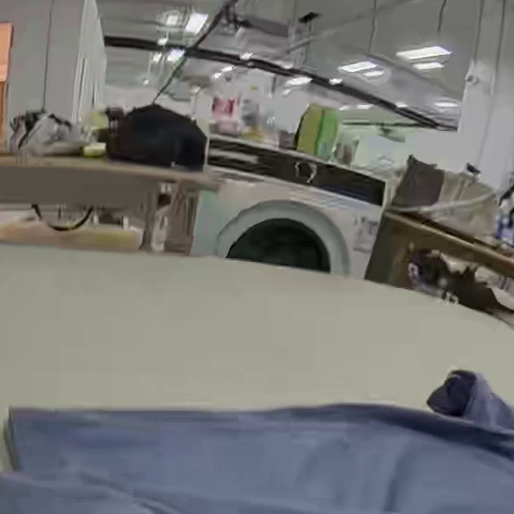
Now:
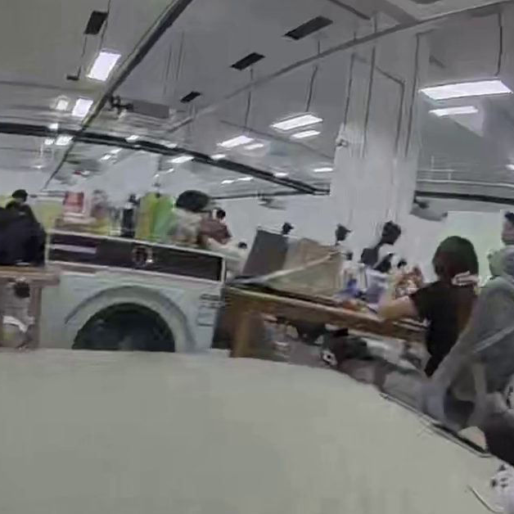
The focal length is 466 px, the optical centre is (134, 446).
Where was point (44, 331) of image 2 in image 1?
[198, 239]
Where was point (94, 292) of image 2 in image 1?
[252, 204]
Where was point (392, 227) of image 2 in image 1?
out of view
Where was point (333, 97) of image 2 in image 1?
[463, 31]
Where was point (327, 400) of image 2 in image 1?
[496, 345]
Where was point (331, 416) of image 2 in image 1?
[505, 362]
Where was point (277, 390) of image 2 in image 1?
[450, 328]
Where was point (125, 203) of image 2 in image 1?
[282, 116]
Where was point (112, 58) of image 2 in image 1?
out of view
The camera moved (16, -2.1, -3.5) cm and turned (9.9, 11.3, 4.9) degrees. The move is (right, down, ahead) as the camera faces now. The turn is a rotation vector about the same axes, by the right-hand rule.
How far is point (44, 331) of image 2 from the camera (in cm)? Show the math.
Same point in image 1: (198, 239)
Lens distortion: too large to triangulate
Depth by eye ~ 141.6 cm
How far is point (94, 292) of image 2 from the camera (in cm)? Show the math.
Same point in image 1: (252, 204)
Lens distortion: too large to triangulate
Depth by eye ~ 139.5 cm
